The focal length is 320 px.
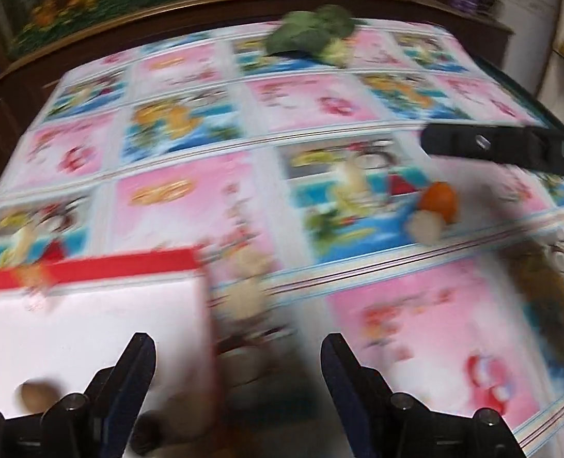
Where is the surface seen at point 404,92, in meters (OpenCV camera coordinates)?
(0.161, -0.175, 0.362)

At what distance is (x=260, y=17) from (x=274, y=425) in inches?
50.29

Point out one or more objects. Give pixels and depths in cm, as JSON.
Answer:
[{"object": "orange fruit", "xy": [439, 199], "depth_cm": 20.4}]

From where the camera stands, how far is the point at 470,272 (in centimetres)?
19.9

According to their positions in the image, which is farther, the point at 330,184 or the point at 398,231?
the point at 330,184

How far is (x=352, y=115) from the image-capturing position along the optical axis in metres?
0.316

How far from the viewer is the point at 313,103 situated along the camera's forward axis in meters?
0.332

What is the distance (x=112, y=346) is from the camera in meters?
0.158

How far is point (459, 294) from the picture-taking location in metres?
0.188

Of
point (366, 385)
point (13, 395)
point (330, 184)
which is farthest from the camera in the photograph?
point (330, 184)

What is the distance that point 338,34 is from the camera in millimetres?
409

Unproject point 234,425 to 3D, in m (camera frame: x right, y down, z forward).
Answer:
(-0.022, 0.100, 0.140)

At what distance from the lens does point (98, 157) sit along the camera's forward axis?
0.282 metres

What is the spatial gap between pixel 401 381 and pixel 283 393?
67 mm

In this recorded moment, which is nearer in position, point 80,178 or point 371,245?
point 371,245

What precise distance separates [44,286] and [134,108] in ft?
0.853

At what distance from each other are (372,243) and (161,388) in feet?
0.531

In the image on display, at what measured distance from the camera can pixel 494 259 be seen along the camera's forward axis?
0.206m
